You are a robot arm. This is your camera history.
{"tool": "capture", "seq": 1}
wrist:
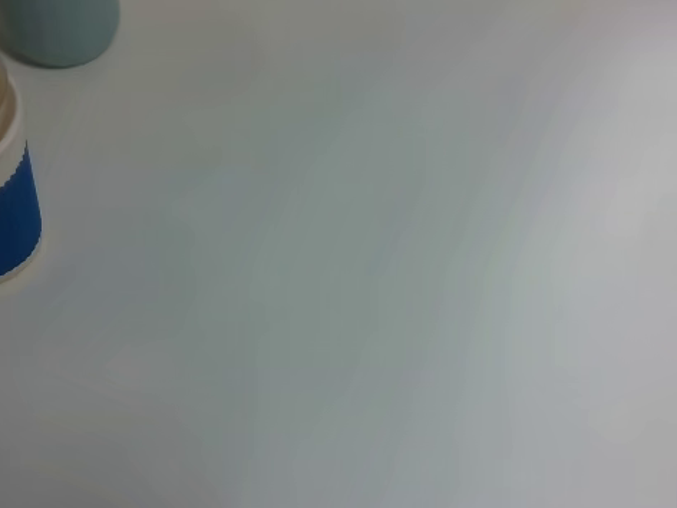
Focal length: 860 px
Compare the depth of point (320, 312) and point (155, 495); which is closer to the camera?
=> Point (155, 495), by the look of it.
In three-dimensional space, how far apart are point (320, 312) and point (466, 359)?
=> Around 6.8 centimeters.
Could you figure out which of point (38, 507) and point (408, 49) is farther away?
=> It would be point (408, 49).
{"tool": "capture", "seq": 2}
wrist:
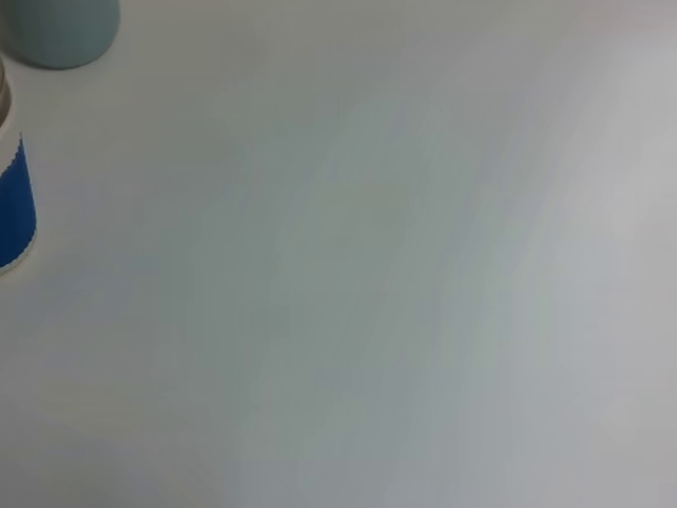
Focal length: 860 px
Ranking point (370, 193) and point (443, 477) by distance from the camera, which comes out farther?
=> Point (370, 193) is further away.
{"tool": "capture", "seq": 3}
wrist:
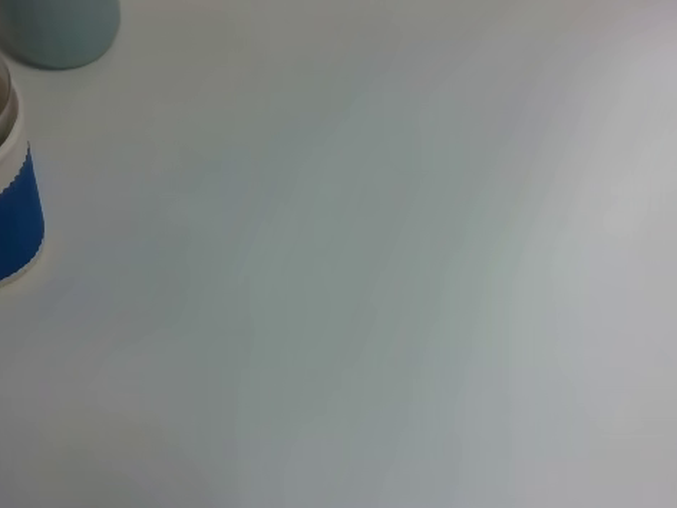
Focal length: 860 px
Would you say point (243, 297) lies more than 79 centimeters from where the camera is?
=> Nope.
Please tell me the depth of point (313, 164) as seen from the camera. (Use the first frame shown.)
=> 44.2 centimeters or so.
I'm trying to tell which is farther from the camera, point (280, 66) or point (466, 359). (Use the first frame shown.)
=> That would be point (280, 66).
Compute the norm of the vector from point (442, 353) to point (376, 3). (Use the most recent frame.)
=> Around 24.4 centimeters.
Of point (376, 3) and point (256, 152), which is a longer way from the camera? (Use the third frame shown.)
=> Point (376, 3), by depth.
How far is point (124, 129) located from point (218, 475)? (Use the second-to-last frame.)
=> approx 19.7 centimeters
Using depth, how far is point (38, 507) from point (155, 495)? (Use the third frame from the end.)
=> Close to 4.4 centimeters.
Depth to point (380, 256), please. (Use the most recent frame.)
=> Looks like 41.0 centimeters.
